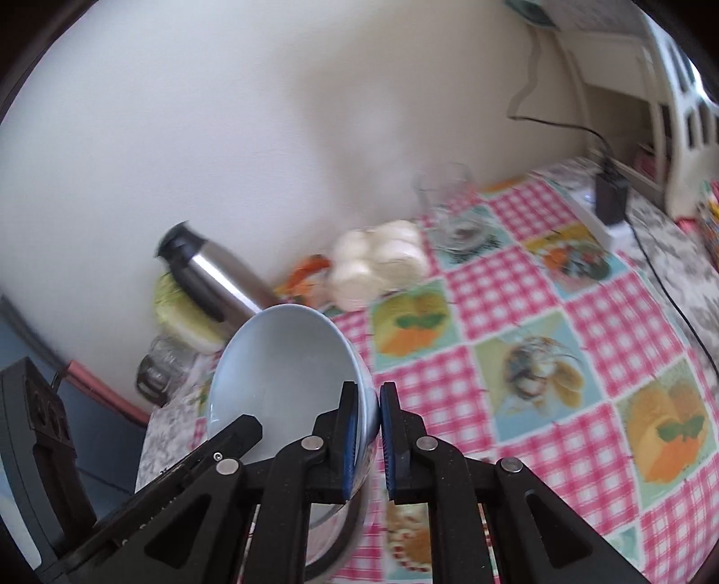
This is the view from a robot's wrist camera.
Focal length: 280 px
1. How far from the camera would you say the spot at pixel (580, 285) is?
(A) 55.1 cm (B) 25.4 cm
B
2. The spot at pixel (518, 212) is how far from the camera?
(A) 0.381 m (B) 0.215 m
A
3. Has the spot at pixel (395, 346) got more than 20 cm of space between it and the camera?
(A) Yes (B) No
A
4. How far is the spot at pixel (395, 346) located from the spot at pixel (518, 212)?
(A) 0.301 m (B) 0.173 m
A
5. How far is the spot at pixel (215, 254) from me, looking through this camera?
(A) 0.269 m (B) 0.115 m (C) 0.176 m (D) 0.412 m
D
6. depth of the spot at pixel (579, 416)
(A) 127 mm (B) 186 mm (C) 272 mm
B
